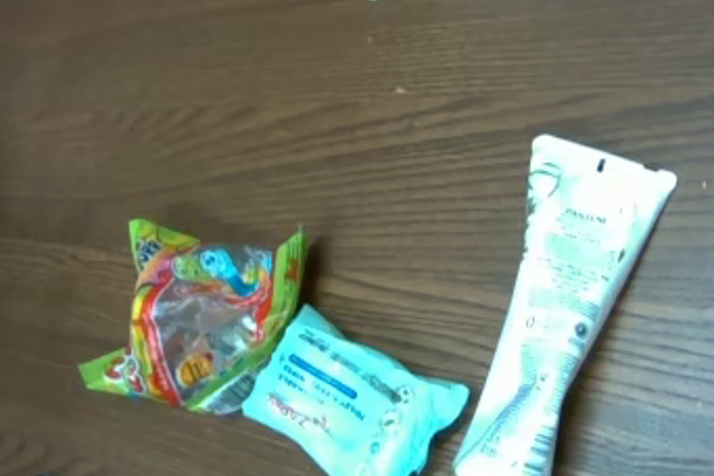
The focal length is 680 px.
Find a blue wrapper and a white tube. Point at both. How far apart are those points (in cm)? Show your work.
Blue wrapper: pixel (362, 412), depth ≈ 37.3 cm
White tube: pixel (598, 197), depth ≈ 35.2 cm
Gap in the image plane ≈ 17.0 cm
Depth gap = 37.3 - 35.2 = 2.1 cm
Total distance = √(gap in the image plane² + depth gap²) = √(17.0² + 2.1²) = 17.1 cm
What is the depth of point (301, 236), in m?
0.430
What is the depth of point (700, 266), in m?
0.344
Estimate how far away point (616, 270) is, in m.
0.334
